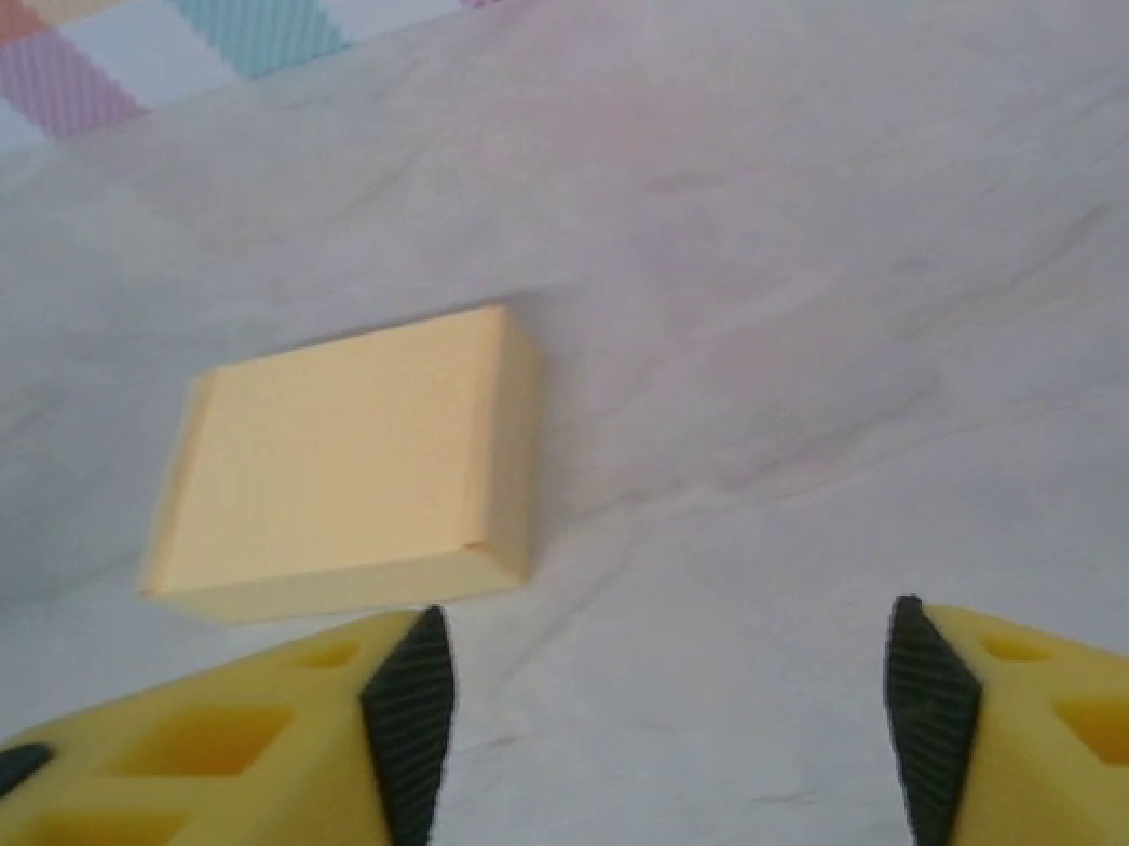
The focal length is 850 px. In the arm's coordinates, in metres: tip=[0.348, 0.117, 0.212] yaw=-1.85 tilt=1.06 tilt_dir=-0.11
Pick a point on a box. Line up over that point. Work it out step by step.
Box: at (342, 460)
Going straight down, the gripper lands at: (868, 796)
Gap right in the image ≈ -0.182 m
Gap up in the image ≈ 0.119 m
Image right, in the arm's axes = (cos(yaw), sin(yaw)) = (cos(-1.85), sin(-1.85)) = (-0.276, -0.961)
Image up, in the arm's axes = (-sin(yaw), cos(yaw)) = (0.961, -0.276)
Move = gap right × image right + gap up × image up = -0.182 × (-0.276, -0.961) + 0.119 × (0.961, -0.276) = (0.165, 0.142) m
New position = tip + move = (0.348, 0.117) + (0.165, 0.142) = (0.513, 0.259) m
Distance to move = √(0.165² + 0.142²) = 0.218 m
Lined up before moving (within 0.02 m)? 0.218 ≥ 0.02, so no
